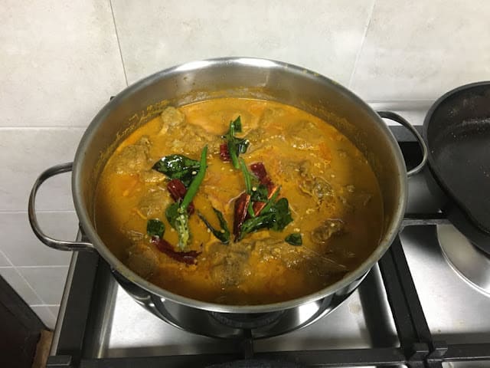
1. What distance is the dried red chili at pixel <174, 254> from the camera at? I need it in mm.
About 598 millimetres.
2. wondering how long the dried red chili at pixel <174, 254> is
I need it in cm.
About 4.3 centimetres.
